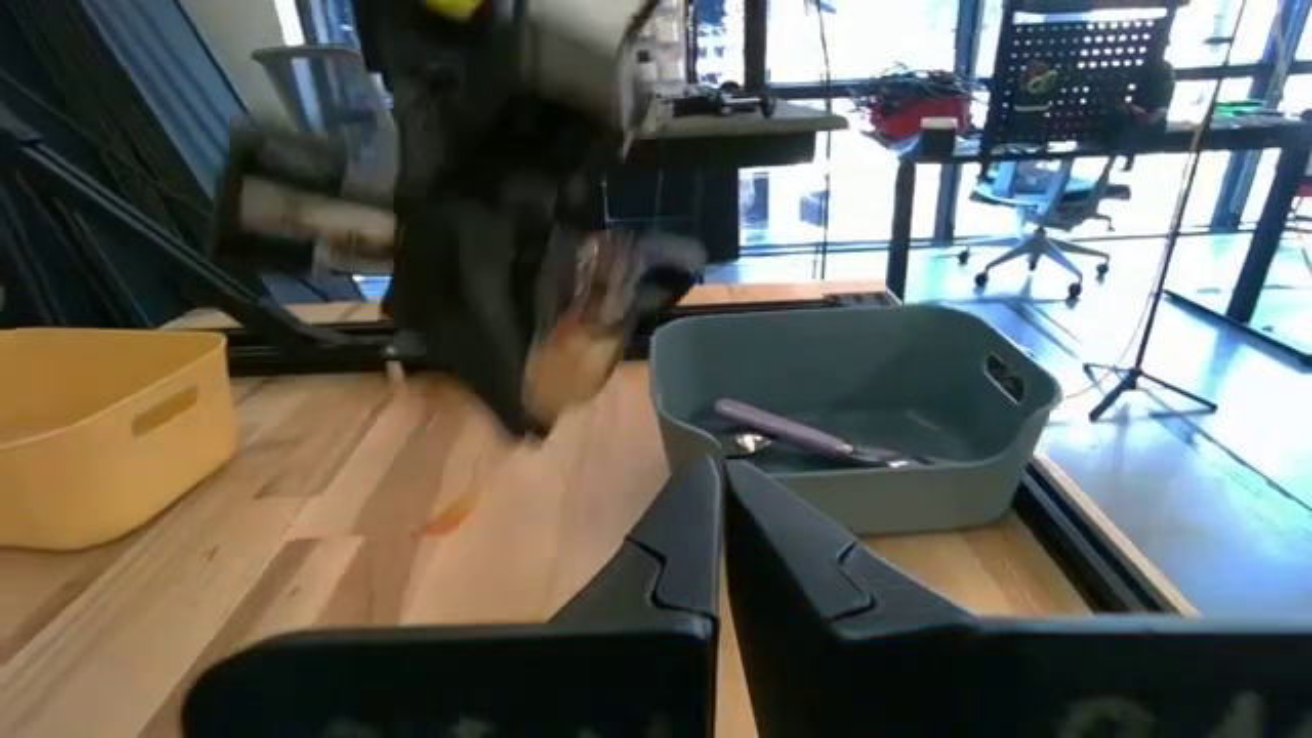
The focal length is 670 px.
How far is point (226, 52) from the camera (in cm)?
278.7
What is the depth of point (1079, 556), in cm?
31.2
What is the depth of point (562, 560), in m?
0.346
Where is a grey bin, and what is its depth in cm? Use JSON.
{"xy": [964, 411], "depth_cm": 41.1}
